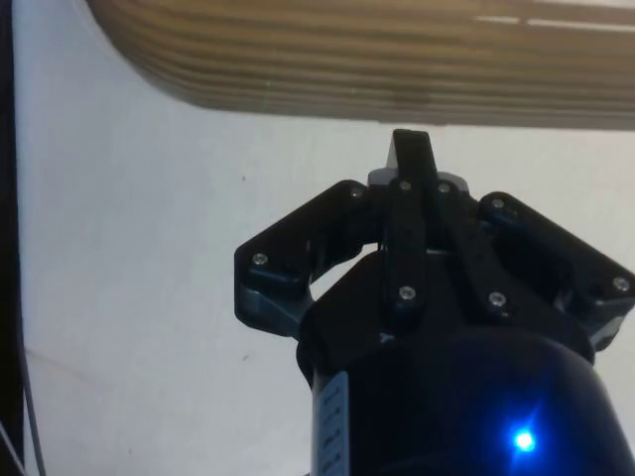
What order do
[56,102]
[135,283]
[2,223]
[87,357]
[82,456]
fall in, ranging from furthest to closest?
[82,456]
[87,357]
[135,283]
[2,223]
[56,102]

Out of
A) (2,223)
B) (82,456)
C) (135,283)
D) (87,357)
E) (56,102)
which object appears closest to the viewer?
(56,102)

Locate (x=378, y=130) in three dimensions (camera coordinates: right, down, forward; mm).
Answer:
(48, -97, 494)

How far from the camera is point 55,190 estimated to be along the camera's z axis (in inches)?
20.18

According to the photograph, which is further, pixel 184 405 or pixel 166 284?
pixel 184 405

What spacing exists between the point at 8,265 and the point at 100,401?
196 mm

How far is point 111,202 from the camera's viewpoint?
0.522 meters

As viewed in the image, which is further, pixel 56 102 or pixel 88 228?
pixel 88 228

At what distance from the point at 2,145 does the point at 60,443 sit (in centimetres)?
38.6

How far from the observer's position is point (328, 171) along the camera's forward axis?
1.685 ft

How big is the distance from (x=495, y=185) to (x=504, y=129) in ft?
0.176

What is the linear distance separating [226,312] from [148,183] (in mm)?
159

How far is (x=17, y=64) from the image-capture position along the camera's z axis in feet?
1.478

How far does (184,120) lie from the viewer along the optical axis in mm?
480

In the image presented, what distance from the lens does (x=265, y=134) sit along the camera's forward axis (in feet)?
1.607

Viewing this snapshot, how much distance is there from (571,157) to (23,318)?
0.529 metres

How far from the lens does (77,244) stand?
0.546 meters

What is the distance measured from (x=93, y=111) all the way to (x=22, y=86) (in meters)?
0.053

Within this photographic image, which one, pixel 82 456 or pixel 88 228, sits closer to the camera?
pixel 88 228

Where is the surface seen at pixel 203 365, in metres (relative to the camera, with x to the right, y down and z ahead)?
(-0.123, 0.125, 0.646)

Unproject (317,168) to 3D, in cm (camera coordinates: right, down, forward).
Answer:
(-0.2, -6.8, 51.1)

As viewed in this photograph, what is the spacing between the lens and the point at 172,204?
52.6 cm

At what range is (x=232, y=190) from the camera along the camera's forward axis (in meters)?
0.520
